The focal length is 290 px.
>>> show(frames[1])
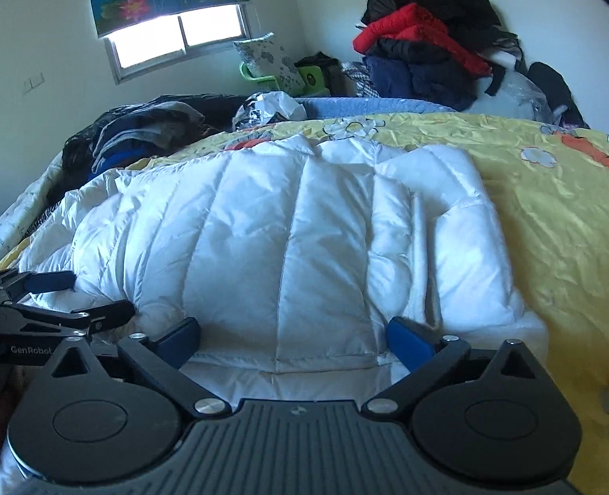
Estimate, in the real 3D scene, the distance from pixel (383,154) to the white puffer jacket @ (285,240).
About 15.2 cm
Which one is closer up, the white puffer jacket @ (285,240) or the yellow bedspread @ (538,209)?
The white puffer jacket
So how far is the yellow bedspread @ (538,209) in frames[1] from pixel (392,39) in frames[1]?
About 127.4 cm
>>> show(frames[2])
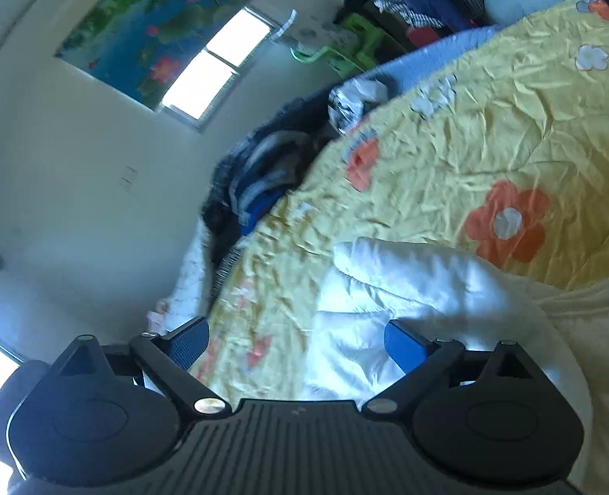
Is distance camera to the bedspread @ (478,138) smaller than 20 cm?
Nope
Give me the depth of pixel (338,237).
About 45.3 cm
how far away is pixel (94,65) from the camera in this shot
About 145.2 cm
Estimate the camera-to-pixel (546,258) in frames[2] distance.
About 18.0 cm
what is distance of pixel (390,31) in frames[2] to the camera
About 163.4 cm
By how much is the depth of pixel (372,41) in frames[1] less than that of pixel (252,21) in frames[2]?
61.6 cm
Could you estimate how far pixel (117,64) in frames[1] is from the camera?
About 137.8 cm
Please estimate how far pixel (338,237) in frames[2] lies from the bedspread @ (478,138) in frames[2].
About 25.4 cm
